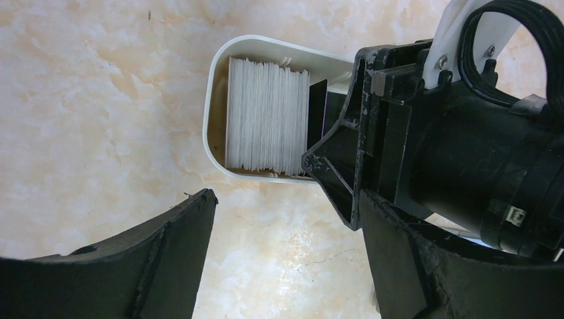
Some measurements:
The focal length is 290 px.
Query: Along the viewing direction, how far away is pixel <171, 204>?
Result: Pixel <171, 204> sits about 26.3 cm away.
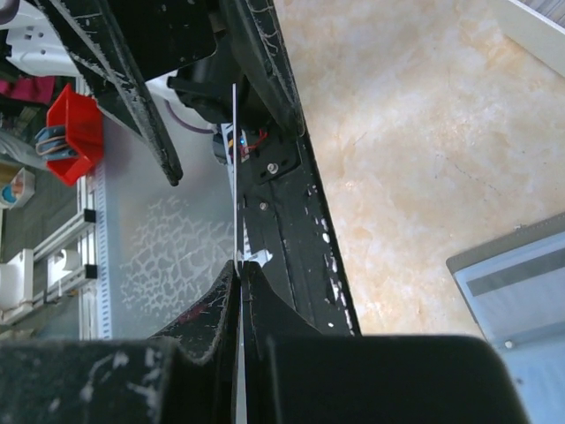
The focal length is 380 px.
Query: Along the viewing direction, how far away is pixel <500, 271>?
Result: Pixel <500, 271> sits about 31.8 cm away.
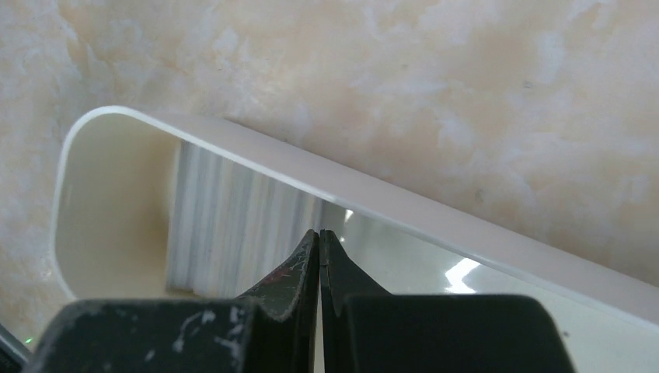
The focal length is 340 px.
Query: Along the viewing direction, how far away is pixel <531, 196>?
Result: Pixel <531, 196> sits about 18.1 cm away.
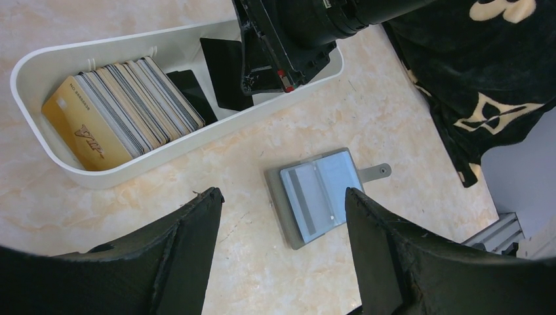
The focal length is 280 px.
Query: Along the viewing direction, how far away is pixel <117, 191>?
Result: Pixel <117, 191> sits about 27.3 cm away.
